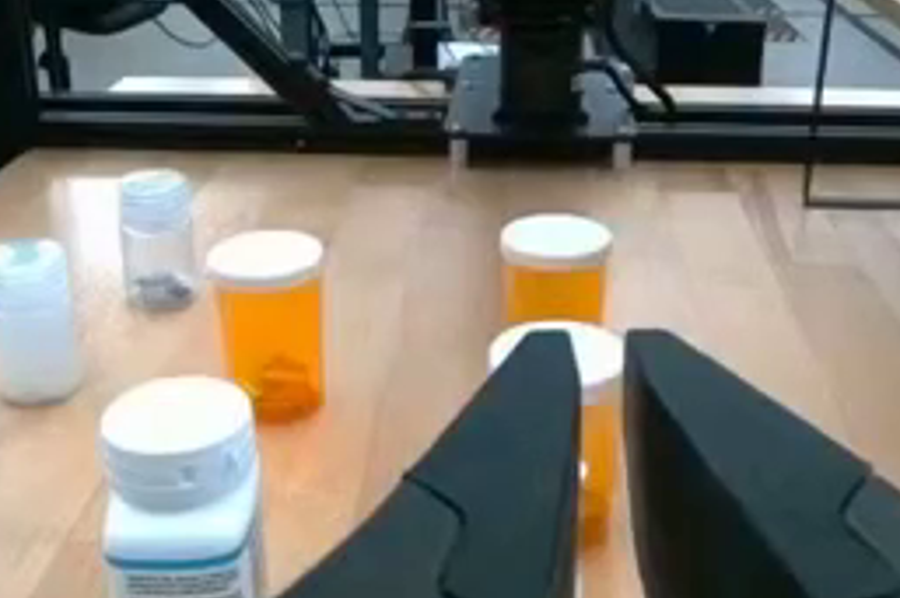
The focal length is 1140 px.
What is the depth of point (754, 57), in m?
2.350
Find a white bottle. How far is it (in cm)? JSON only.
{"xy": [183, 533], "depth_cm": 28.6}
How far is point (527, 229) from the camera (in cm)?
47.7
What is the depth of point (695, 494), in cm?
8.5
